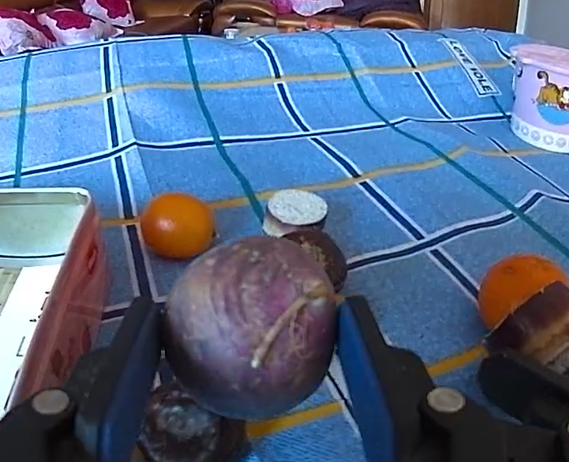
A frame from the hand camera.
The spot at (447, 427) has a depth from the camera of 7 cm.
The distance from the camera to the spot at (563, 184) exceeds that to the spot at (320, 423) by 17 cm.
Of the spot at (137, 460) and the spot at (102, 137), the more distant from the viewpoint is the spot at (102, 137).
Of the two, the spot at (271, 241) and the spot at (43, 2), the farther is the spot at (43, 2).
